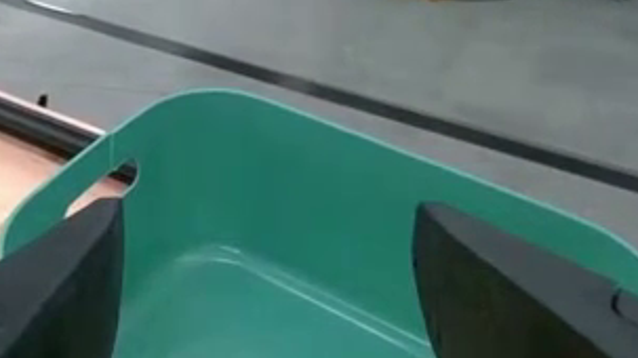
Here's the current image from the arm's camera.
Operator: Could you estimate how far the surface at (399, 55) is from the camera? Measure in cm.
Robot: About 239.9 centimetres.
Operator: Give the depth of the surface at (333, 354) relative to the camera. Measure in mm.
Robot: About 420 millimetres.
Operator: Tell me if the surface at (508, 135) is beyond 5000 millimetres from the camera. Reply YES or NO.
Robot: NO
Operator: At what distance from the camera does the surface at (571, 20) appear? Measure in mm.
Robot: That's 2696 millimetres.
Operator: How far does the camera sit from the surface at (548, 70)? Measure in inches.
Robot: It's 94.5 inches away.
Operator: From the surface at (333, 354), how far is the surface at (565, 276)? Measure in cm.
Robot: The distance is about 34.9 centimetres.
